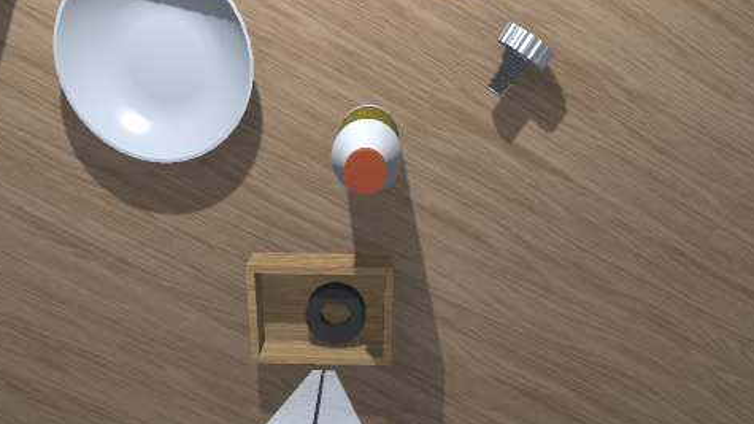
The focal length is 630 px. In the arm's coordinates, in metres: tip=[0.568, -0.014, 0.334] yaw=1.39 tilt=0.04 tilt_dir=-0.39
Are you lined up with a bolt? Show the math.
Bolt: pixel (518, 54)
Going straight down, the gripper lands at: (357, 167)
Gap right in the image ≈ 0.129 m
Gap up in the image ≈ 0.072 m
Image right, in the arm's axes = (cos(yaw), sin(yaw)) = (cos(1.39), sin(1.39)) = (0.180, 0.984)
Image up, in the arm's axes = (-sin(yaw), cos(yaw)) = (-0.984, 0.180)
Move = gap right × image right + gap up × image up = 0.129 × (0.180, 0.984) + 0.072 × (-0.984, 0.180) = (-0.048, 0.140) m
New position = tip + move = (0.568, -0.014) + (-0.048, 0.140) = (0.520, 0.126) m
Distance to move = √((-0.048)² + 0.140²) = 0.148 m
Lined up (within 0.02 m)? 0.148 ≥ 0.02, so no
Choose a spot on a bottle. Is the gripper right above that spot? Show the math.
Bottle: pixel (367, 150)
Going straight down, the gripper lands at: (357, 167)
Gap right in the image ≈ 0.006 m
Gap up in the image ≈ 0.012 m
Image right, in the arm's axes = (cos(yaw), sin(yaw)) = (cos(1.39), sin(1.39)) = (0.180, 0.984)
Image up, in the arm's axes = (-sin(yaw), cos(yaw)) = (-0.984, 0.180)
Move = gap right × image right + gap up × image up = 0.006 × (0.180, 0.984) + 0.012 × (-0.984, 0.180) = (-0.011, 0.008) m
New position = tip + move = (0.568, -0.014) + (-0.011, 0.008) = (0.557, -0.006) m
Distance to move = √((-0.011)² + 0.008²) = 0.014 m
Lined up (within 0.02 m)? 0.014 < 0.02, so yes
